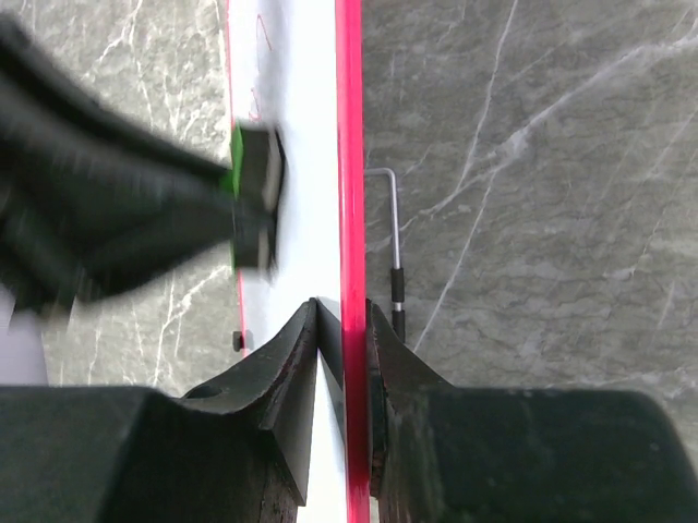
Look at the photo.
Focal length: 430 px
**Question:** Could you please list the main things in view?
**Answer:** Whiteboard with a pinkish-red edge, dark gripper, black-and-green block, thin metal rod, grey marbled surface

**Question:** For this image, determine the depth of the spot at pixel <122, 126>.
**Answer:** 0.171m

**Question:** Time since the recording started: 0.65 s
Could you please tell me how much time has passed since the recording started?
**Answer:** 0.65 seconds have passed since the recording started.

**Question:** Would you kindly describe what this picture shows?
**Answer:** A dark gripper is positioned over a white board with a pinkish-red edge, while a blurry dark shape on the left reaches towards the board with a black-and-green block, above a grey marbled surface.

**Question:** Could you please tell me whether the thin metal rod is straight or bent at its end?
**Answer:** Bent at its end

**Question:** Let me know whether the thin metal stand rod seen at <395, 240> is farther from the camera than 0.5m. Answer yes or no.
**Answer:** no

